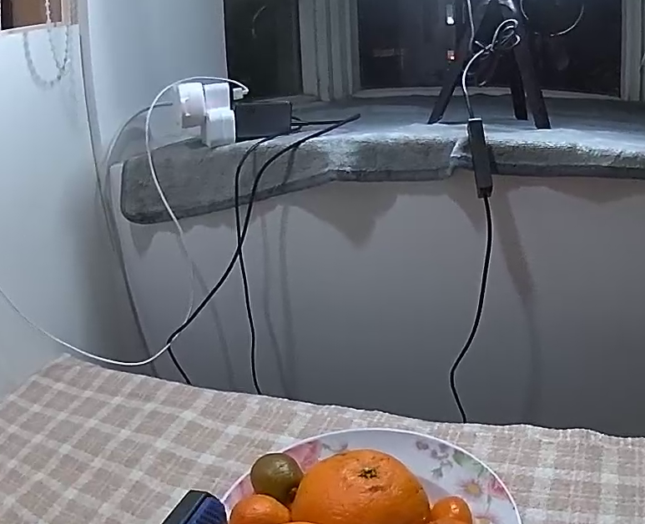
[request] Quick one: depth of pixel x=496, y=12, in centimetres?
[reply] Approximately 47.4 centimetres.
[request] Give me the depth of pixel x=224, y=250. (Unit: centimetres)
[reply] It's about 60.3 centimetres away.
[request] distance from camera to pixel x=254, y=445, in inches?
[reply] 14.9 inches, roughly.
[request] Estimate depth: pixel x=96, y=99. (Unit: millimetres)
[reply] I'd estimate 613 millimetres.
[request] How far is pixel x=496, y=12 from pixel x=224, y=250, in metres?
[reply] approx 0.399 metres
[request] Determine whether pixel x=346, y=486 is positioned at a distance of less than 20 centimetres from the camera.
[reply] No
